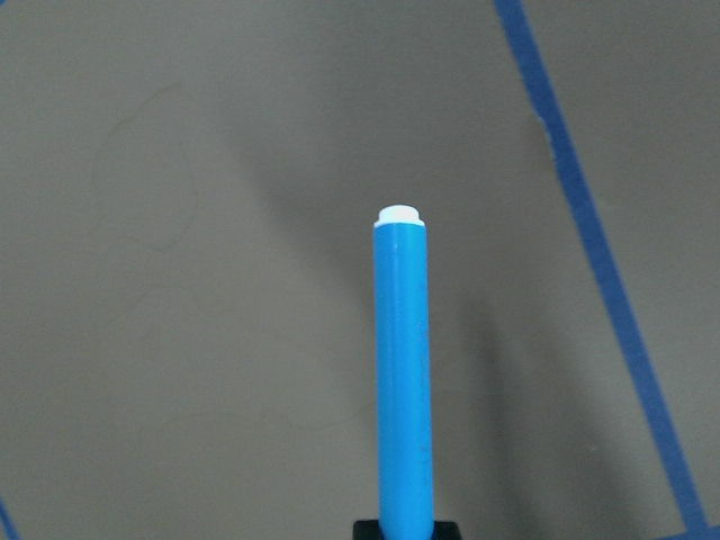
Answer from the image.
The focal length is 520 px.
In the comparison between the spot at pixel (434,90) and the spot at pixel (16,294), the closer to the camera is the spot at pixel (434,90).
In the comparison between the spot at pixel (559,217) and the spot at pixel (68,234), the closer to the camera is the spot at pixel (559,217).
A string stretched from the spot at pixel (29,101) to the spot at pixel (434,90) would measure 216 mm.
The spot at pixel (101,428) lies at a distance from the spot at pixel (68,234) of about 113 mm.
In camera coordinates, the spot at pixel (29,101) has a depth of 279 mm.
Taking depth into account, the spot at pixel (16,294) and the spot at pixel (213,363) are 131 mm apart.
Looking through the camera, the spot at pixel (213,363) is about 279 mm away.
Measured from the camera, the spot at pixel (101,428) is 301 mm away.
